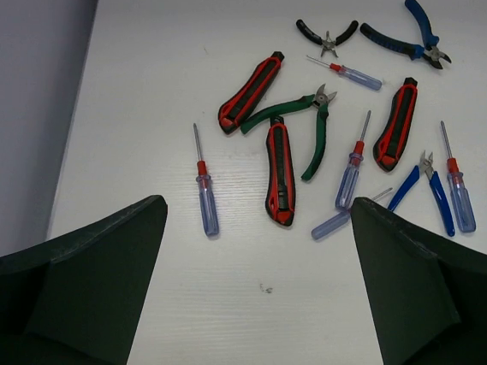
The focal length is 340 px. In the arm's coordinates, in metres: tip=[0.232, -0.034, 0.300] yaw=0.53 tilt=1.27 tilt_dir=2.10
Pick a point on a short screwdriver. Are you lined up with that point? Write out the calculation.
Short screwdriver: at (210, 220)
Going straight down, the gripper lands at: (263, 265)
Gap right in the picture ≈ -0.069 m
Gap up in the picture ≈ 0.056 m
Picture right, in the arm's axes = (cos(yaw), sin(yaw)) = (cos(0.53), sin(0.53)) = (0.863, 0.506)
Picture up, in the arm's axes = (-sin(yaw), cos(yaw)) = (-0.506, 0.863)
Move = gap right * picture right + gap up * picture up = -0.069 * (0.863, 0.506) + 0.056 * (-0.506, 0.863) = (-0.088, 0.013) m
New position = tip + move = (0.232, -0.034) + (-0.088, 0.013) = (0.144, -0.021) m
Distance to move = sqrt((-0.088)^2 + 0.013^2) = 0.089 m
Lined up (within 0.02 m)? 0.089 >= 0.02, so no
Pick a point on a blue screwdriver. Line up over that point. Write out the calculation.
Blue screwdriver: at (343, 202)
Going straight down, the gripper lands at: (263, 265)
Gap right in the picture ≈ 0.104 m
Gap up in the picture ≈ 0.080 m
Picture right, in the arm's axes = (cos(yaw), sin(yaw)) = (cos(0.53), sin(0.53)) = (0.863, 0.506)
Picture up, in the arm's axes = (-sin(yaw), cos(yaw)) = (-0.506, 0.863)
Move = gap right * picture right + gap up * picture up = 0.104 * (0.863, 0.506) + 0.080 * (-0.506, 0.863) = (0.049, 0.122) m
New position = tip + move = (0.232, -0.034) + (0.049, 0.122) = (0.281, 0.088) m
Distance to move = sqrt(0.049^2 + 0.122^2) = 0.131 m
Lined up to begin with (within 0.02 m)? 0.131 >= 0.02, so no
